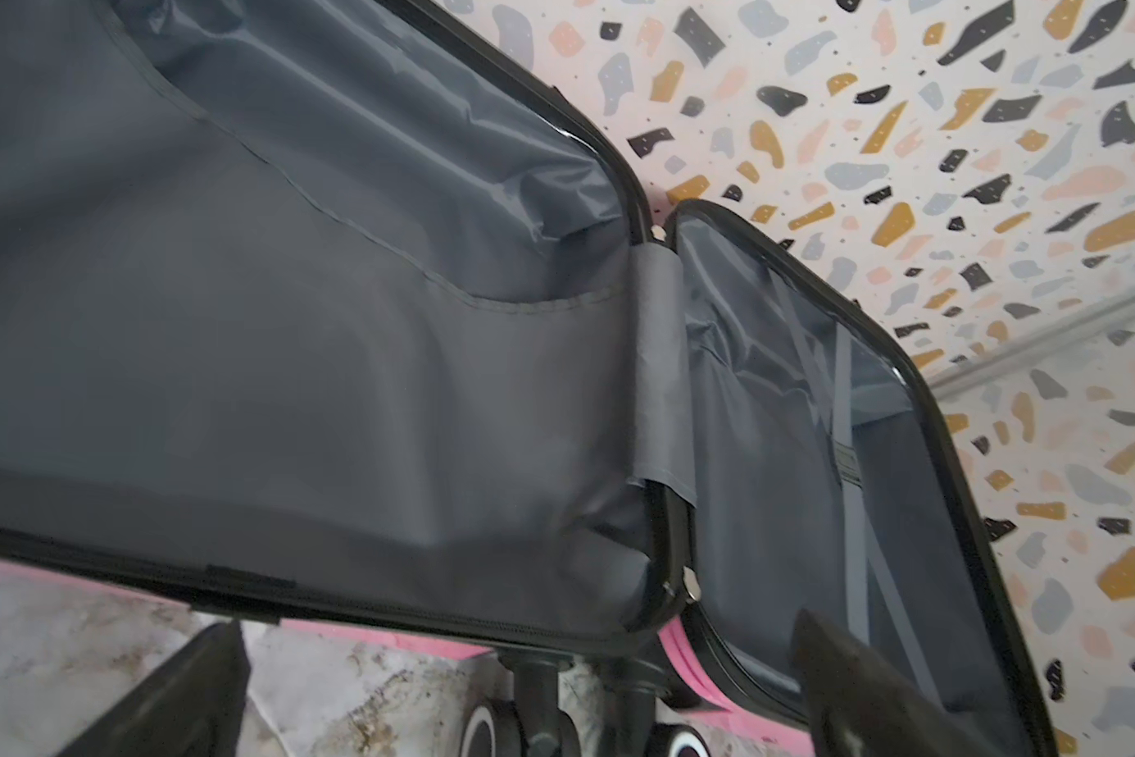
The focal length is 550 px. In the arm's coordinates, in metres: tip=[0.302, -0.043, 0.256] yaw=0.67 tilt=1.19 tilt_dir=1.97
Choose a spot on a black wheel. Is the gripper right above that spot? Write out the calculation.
Black wheel: pixel (492, 736)
Spot straight below the gripper: (235, 727)
Gap right in the image ~ 0.123 m
Gap up in the image ~ -0.001 m
Image right, in the arm's axes = (cos(yaw), sin(yaw)) = (cos(0.67), sin(0.67)) = (0.784, 0.621)
Image up, in the arm's axes = (-sin(yaw), cos(yaw)) = (-0.621, 0.784)
Move = gap right * image right + gap up * image up = 0.123 * (0.784, 0.621) + (-0.001) * (-0.621, 0.784) = (0.097, 0.076) m
Goal = tip + move = (0.302, -0.043) + (0.097, 0.076) = (0.399, 0.033) m
Distance to move = sqrt(0.097**2 + 0.076**2) = 0.123 m
Lined up (within 0.02 m)? 0.123 >= 0.02, so no
